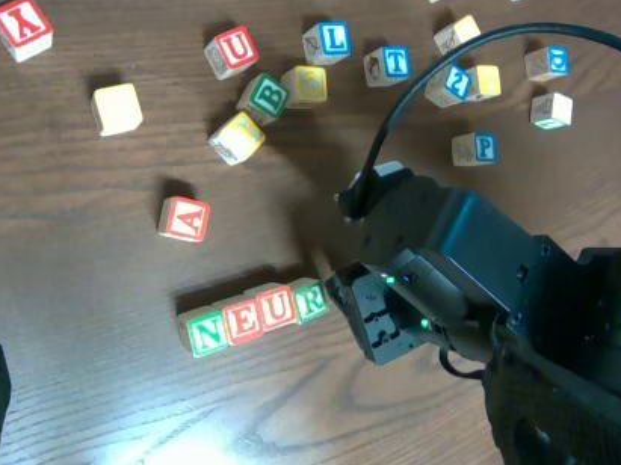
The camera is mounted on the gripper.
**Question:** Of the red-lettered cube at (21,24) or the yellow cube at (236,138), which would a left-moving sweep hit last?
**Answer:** The red-lettered cube.

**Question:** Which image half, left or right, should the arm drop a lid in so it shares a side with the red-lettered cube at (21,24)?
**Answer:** Left.

